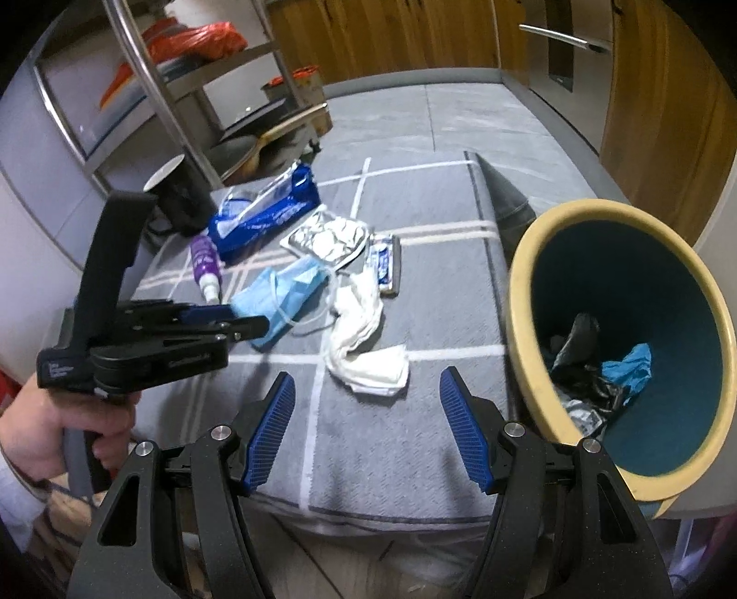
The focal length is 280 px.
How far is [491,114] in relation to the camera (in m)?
0.863

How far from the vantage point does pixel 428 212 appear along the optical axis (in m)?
0.273

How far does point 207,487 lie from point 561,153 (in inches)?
40.68

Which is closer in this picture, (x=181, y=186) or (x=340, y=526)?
(x=340, y=526)

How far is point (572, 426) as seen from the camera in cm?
11.4

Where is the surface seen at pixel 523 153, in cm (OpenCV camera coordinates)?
(47.1, -46.2, 68.0)

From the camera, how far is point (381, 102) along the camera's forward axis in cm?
112.7

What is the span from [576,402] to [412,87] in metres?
1.629

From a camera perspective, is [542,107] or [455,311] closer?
[455,311]

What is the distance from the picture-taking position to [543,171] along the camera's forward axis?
2.028ft

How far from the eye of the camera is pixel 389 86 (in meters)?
1.253

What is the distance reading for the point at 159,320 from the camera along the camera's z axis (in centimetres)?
17.5

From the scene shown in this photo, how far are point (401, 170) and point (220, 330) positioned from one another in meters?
0.282

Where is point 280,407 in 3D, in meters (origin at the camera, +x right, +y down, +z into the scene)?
(-0.033, 0.038, 0.096)

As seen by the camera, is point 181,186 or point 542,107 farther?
point 542,107

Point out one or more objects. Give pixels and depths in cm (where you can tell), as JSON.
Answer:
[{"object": "yellow-rimmed bin", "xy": [521, 286], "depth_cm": 16.7}, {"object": "mask", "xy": [286, 295], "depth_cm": 22.9}, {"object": "metal shelf rack", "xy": [152, 92]}]

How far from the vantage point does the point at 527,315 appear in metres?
0.156

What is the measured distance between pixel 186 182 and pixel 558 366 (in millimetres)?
519
